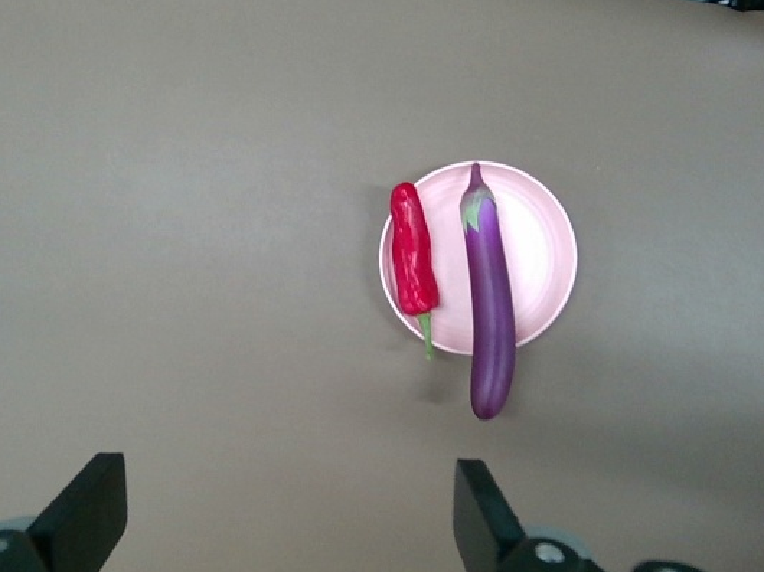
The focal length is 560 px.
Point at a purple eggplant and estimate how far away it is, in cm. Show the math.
Pixel: (492, 303)
Edges: (482, 177), (495, 416)
Size in pixels = sqrt((495 - 482)^2 + (416 - 177)^2) = 239 px
True size: about 23.6 cm
Distance from the camera = focal length * true size / size in pixels = 560 * 23.6 / 239 = 55.3 cm
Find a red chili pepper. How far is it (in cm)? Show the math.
Pixel: (418, 296)
Edges: (401, 183), (427, 356)
Size in pixels = sqrt((427 - 401)^2 + (356 - 183)^2) = 175 px
True size: about 17.8 cm
Distance from the camera = focal length * true size / size in pixels = 560 * 17.8 / 175 = 57.0 cm
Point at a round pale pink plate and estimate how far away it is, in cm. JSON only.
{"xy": [538, 234], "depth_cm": 57.9}
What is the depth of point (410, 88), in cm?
60.6
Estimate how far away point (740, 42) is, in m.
0.57
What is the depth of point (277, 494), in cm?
62.7
